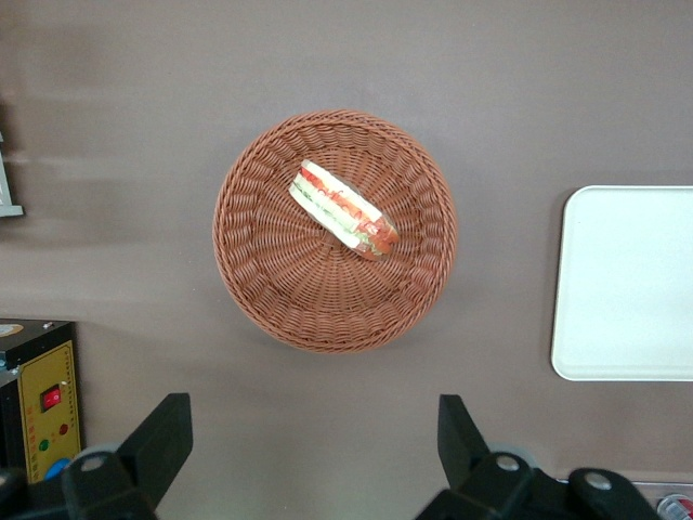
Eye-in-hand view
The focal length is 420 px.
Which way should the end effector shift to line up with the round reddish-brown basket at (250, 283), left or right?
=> Left
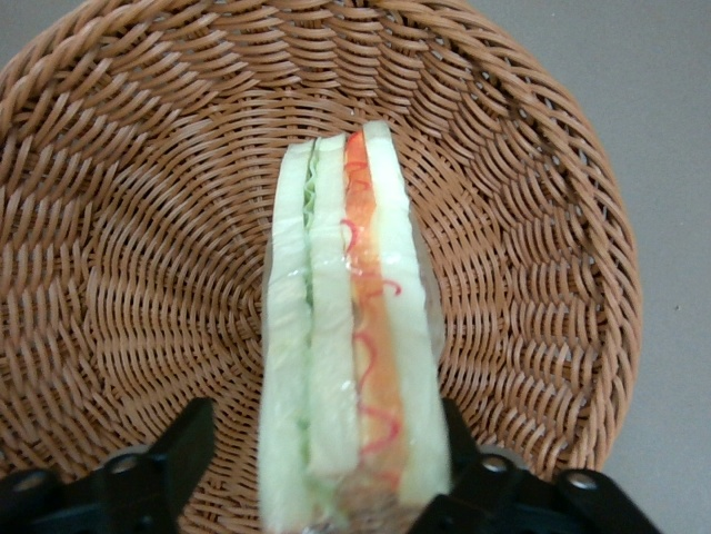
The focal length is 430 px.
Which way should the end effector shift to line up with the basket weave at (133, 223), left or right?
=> Left
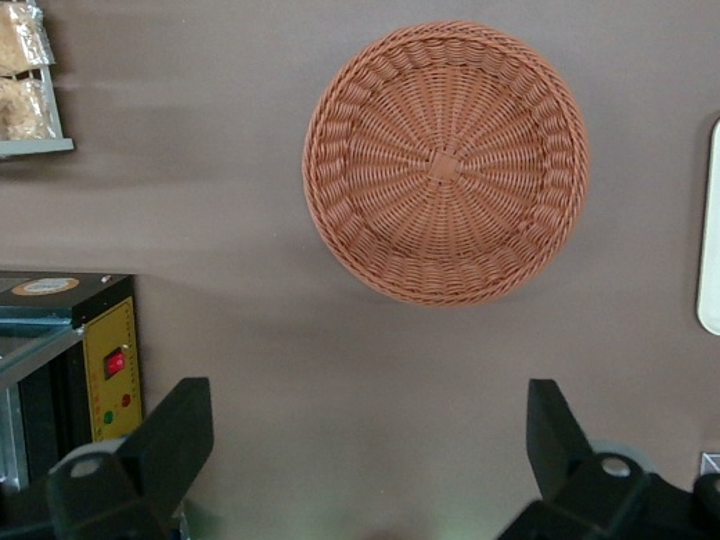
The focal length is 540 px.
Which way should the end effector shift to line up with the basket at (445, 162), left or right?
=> Right
